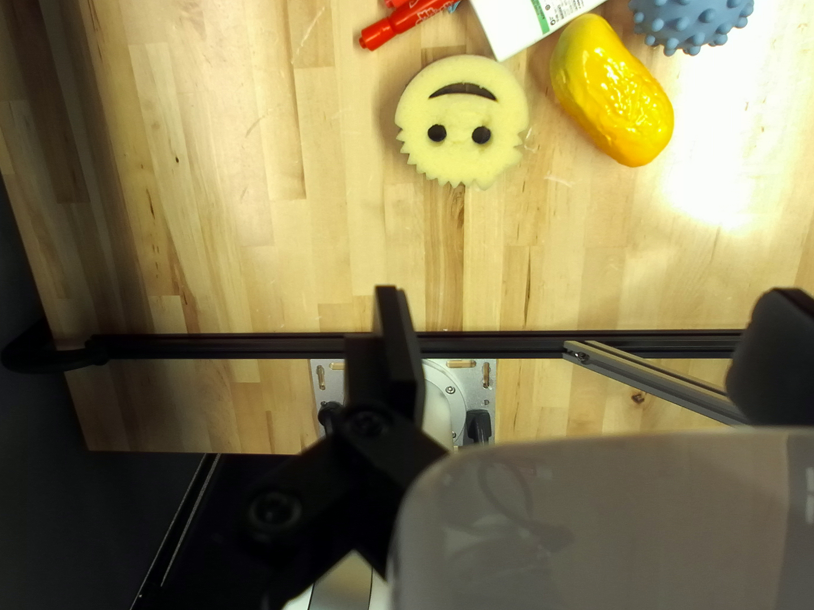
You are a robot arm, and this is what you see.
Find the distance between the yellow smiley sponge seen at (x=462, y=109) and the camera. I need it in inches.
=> Estimated at 18.4 in.
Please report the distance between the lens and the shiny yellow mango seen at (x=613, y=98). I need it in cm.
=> 43.7 cm, roughly.
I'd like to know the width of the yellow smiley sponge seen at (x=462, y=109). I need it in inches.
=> Maybe 3.8 in.
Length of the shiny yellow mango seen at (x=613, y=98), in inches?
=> Looks like 4.5 in.
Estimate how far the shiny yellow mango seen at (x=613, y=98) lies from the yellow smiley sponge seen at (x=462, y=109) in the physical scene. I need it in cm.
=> Just about 10.7 cm.
